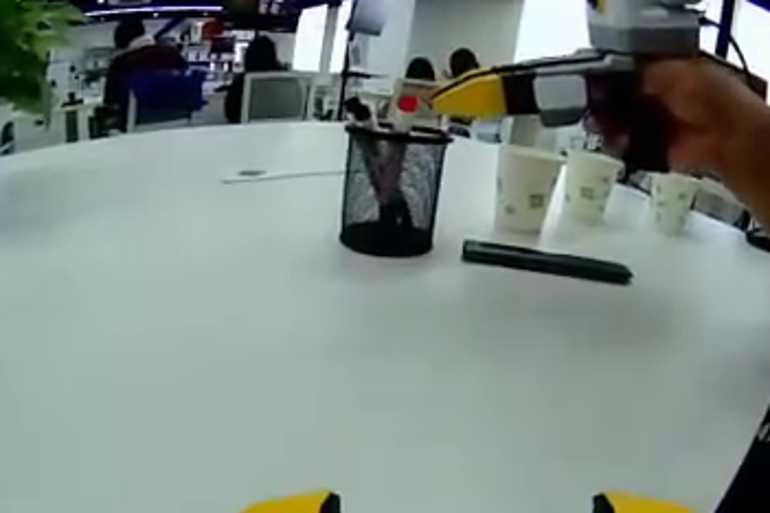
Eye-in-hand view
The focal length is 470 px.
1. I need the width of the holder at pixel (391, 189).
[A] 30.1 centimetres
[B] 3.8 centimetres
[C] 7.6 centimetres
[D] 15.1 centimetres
C
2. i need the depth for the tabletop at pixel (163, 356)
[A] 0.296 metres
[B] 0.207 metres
B
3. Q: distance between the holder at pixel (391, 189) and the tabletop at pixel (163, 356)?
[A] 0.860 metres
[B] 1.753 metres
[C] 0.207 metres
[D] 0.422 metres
C
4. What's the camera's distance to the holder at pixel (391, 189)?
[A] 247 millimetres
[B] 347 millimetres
B
